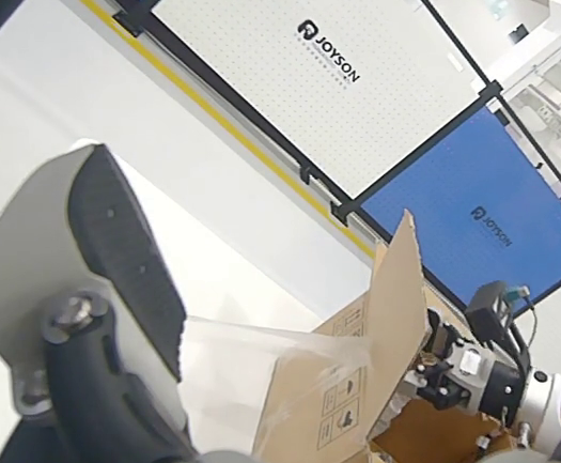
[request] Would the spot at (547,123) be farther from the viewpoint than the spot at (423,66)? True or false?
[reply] True
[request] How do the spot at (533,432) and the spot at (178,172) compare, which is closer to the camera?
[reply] The spot at (533,432)
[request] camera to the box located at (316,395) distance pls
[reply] Roughly 54 centimeters
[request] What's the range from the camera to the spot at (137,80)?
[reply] Roughly 219 centimeters
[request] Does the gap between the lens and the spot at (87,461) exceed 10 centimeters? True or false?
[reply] False
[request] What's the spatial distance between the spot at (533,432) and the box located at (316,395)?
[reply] Roughly 22 centimeters
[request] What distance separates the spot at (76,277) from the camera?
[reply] Roughly 9 centimeters
